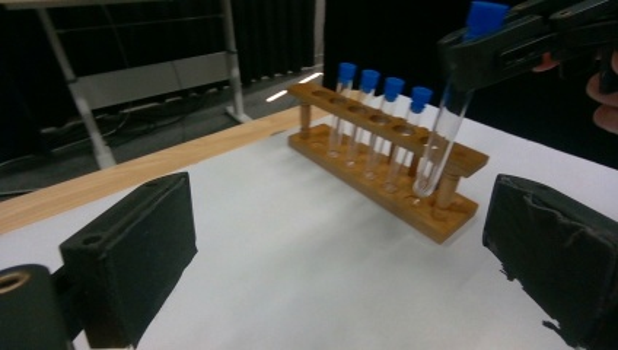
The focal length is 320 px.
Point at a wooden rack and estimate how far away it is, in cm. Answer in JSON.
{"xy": [439, 213], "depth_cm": 30.2}
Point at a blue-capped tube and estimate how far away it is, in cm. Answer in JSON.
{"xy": [483, 22], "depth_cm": 15.6}
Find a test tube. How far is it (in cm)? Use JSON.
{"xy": [346, 67], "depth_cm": 33.6}
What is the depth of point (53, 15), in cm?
143.1
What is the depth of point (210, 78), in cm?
174.1
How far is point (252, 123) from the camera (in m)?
0.550
